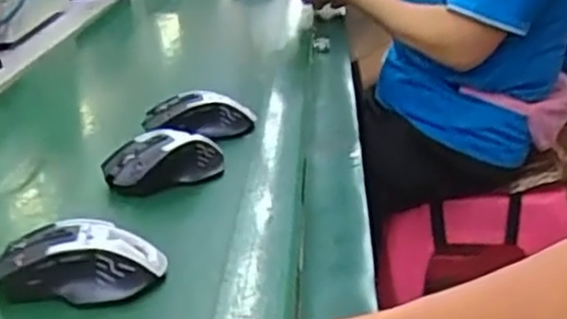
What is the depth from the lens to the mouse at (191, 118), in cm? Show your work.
Edges: (147, 112), (254, 126)
Real span across the line of sight ≈ 11.0 cm
Apparent span = √((254 - 147)² + (126 - 112)²) = 108 px
Focal length ≈ 740 px
Depth = focal length · real span / apparent span = 740 · 11.0 / 108 = 75.4 cm
